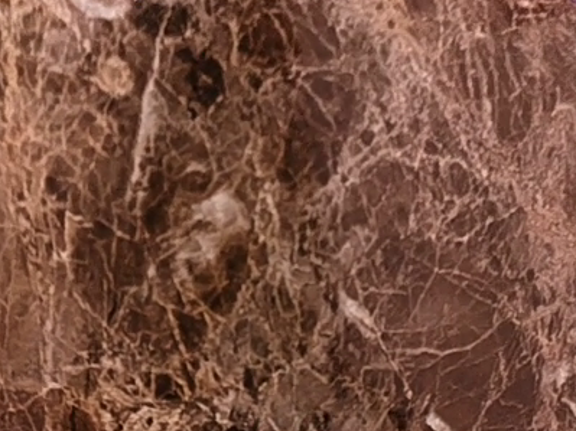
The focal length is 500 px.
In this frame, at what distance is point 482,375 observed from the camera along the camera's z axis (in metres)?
0.12

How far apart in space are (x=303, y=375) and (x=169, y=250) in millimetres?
40

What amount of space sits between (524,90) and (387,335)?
0.07 meters

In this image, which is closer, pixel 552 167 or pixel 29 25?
pixel 29 25

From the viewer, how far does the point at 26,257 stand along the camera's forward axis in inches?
3.58

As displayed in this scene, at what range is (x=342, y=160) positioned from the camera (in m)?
0.11

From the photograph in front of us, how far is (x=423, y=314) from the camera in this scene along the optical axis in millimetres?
111

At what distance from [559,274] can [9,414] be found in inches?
5.58

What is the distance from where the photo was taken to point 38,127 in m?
0.09

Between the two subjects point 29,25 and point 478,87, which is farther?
point 478,87

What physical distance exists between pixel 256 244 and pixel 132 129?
1.37 inches

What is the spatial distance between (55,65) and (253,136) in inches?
1.75

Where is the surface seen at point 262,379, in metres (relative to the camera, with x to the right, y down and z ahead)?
(-0.005, 0.035, 0.102)

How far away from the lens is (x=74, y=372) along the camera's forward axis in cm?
9.3

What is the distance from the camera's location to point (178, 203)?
0.10 metres

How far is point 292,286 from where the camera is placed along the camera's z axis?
104mm

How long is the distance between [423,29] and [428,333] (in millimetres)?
73

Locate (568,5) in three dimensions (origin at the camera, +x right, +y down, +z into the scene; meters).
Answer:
(0.084, -0.064, 0.124)

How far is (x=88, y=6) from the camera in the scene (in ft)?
0.31

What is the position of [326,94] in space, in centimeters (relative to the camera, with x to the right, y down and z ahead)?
(0.9, -2.6, 10.6)

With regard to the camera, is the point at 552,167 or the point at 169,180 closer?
the point at 169,180
